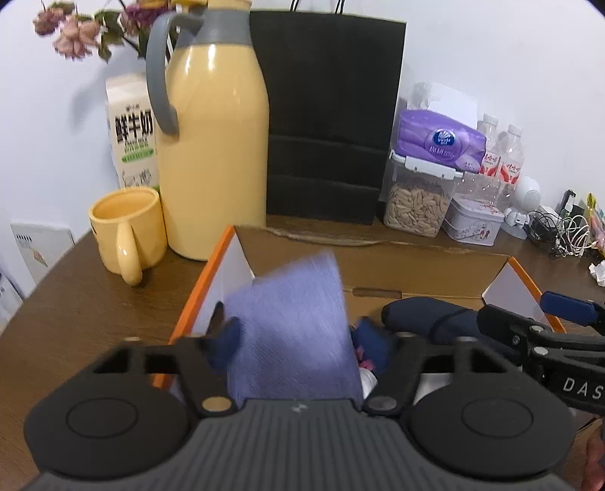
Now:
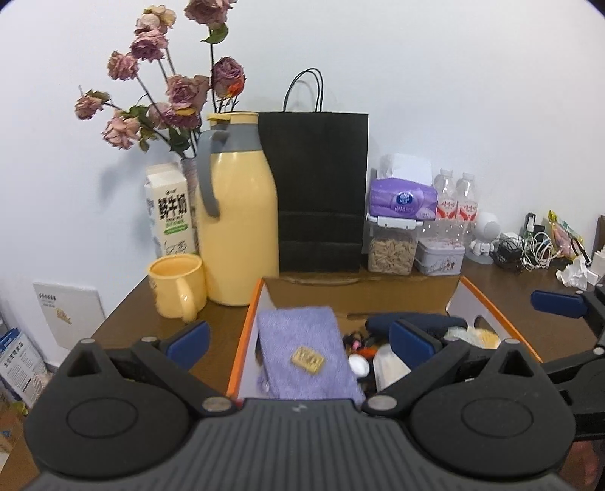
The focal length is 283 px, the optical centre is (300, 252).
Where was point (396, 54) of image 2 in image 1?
out of view
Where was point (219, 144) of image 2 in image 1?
[188, 34]
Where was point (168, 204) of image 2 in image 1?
[129, 123]
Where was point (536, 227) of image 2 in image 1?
[575, 208]
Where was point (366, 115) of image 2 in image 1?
[402, 25]
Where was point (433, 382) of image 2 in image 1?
on the gripper
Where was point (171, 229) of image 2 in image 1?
[131, 155]
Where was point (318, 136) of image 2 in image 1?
[336, 43]
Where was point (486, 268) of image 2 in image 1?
[517, 242]
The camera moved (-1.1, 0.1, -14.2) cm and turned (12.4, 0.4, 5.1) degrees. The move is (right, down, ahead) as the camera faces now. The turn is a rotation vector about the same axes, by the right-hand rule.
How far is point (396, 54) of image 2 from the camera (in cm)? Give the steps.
Match in image 1: out of view, so can't triangulate
Depth by eye ≈ 52.1 cm
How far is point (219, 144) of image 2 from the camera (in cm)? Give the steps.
Match in image 1: (188, 34)
Lens distortion: too large to triangulate
Depth by eye ≈ 39.6 cm
